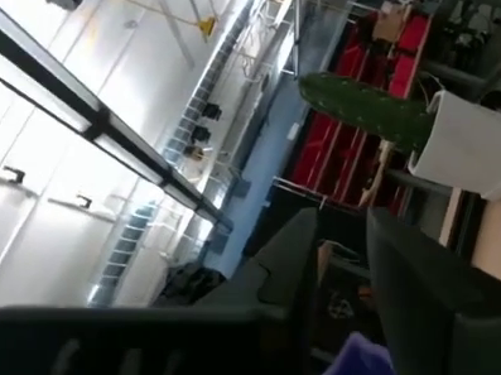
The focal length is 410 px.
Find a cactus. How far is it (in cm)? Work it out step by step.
Location: (393, 118)
Opposite edges: (358, 127), (371, 86)
Span in pixels = √((371 - 358)² + (127 - 86)²) = 43 px
True span ≈ 6.3 cm
Depth = focal length · true span / span in pixels = 410 · 6.3 / 43 = 60.1 cm
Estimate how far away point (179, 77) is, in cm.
386.0
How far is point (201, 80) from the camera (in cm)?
387.5
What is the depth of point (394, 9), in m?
3.596
